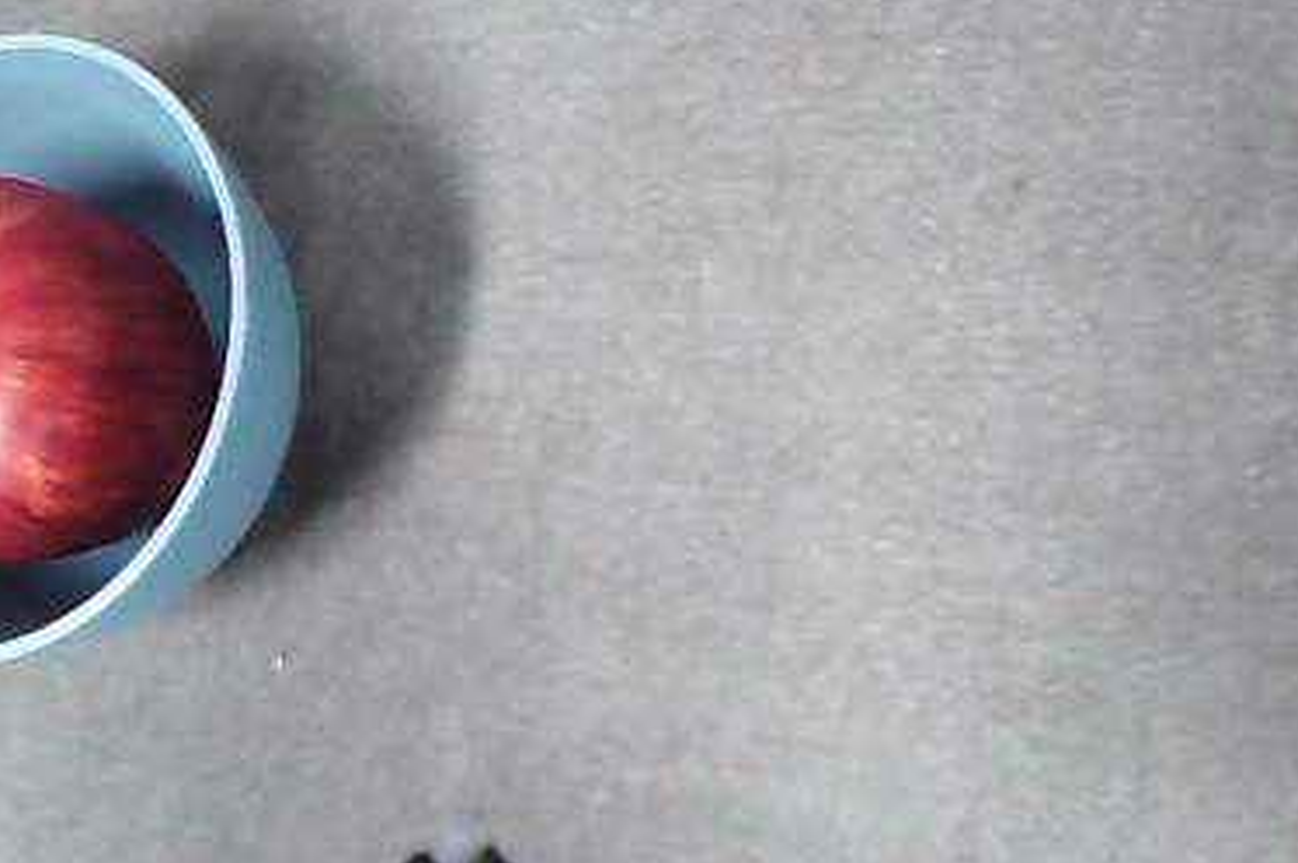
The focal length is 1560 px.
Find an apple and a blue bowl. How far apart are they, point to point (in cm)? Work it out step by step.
Apple: at (5, 349), depth: about 27.7 cm
Blue bowl: at (60, 113), depth: about 31.2 cm
Difference in the image plane: about 5.2 cm
Depth difference = 31.2 - 27.7 = 3.5 cm
Straight-line distance = sqrt(difference in the image plane^2 + depth difference^2) = sqrt(5.2^2 + 3.5^2) = 6.3 cm
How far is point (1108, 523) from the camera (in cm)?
26.4
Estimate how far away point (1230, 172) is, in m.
0.263
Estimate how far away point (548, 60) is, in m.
0.315
